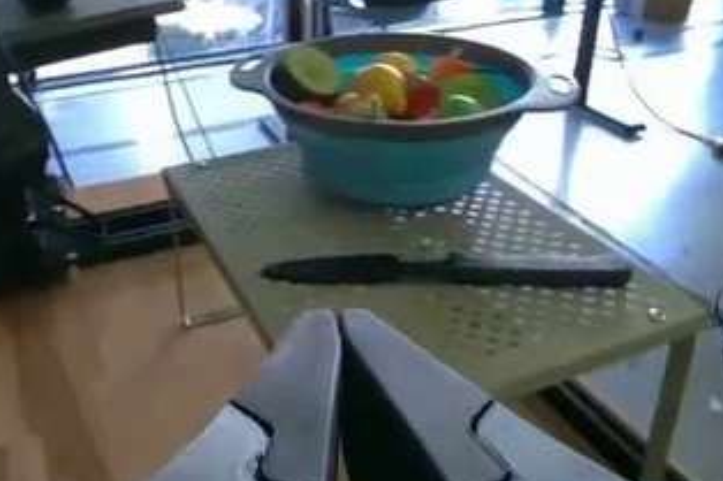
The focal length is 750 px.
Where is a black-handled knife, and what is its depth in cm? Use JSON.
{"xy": [369, 268], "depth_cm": 45.1}
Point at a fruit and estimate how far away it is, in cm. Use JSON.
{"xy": [369, 77], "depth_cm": 52.9}
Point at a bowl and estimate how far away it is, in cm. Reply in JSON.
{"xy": [385, 162], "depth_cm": 47.9}
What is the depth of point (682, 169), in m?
2.74
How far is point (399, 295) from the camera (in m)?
0.43
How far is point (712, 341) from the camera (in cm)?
190.3
